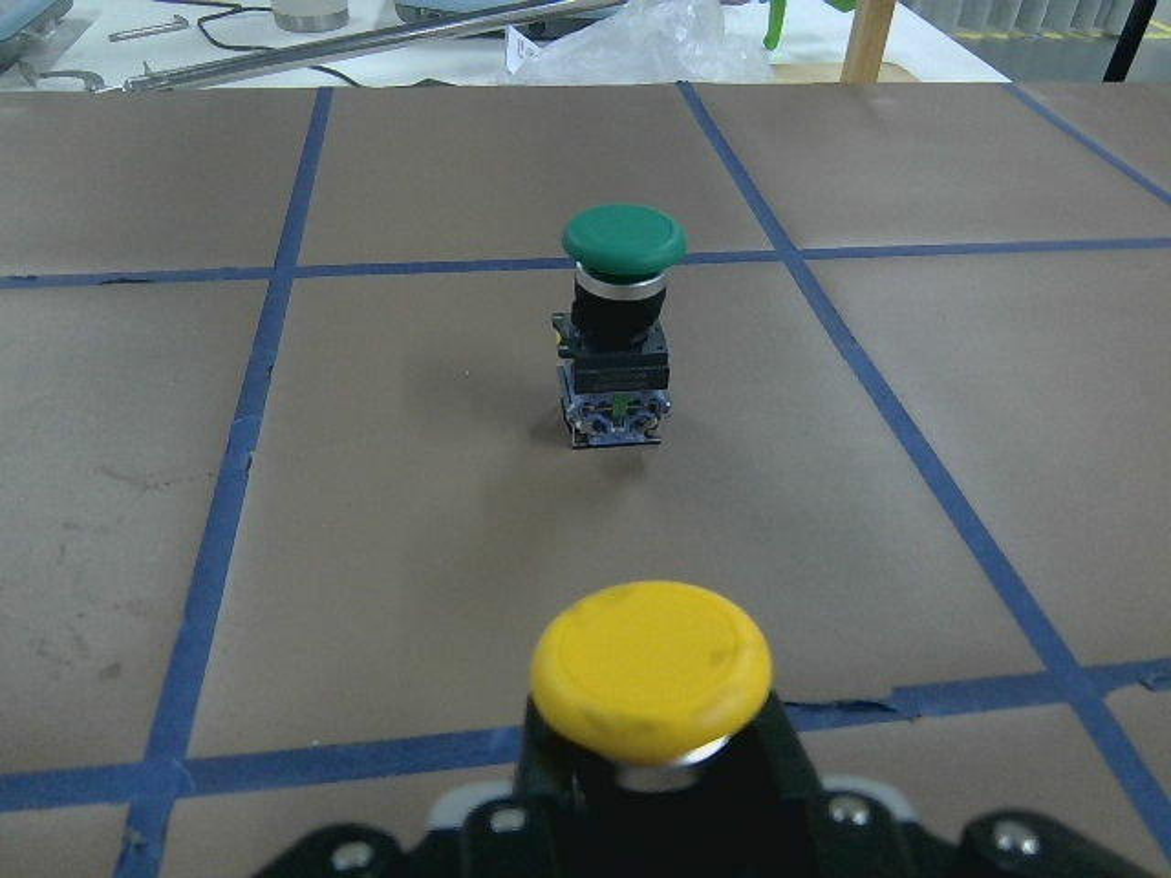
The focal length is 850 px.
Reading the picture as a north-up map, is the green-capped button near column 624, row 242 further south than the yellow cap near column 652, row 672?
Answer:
no
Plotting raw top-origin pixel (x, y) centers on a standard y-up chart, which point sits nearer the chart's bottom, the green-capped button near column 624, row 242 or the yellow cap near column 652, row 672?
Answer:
the green-capped button
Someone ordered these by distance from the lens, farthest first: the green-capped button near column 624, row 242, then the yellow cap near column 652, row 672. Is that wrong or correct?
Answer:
correct
